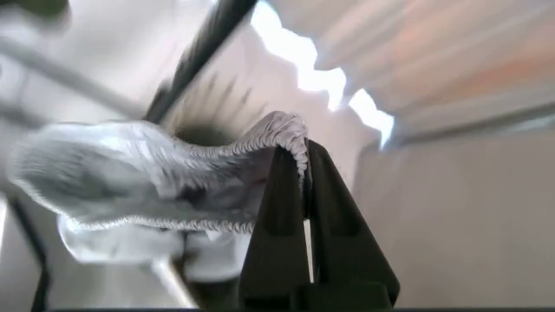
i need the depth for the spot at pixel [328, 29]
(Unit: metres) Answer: Roughly 1.056 m.
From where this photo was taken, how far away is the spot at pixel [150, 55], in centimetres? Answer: Roughly 89.4 cm from the viewpoint.
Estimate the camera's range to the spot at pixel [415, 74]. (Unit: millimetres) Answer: Maybe 1067 mm.
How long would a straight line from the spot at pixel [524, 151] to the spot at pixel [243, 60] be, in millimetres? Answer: About 1000 mm.
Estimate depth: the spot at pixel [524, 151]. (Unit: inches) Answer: Approximately 34.5 in.
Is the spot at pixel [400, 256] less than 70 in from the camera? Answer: Yes
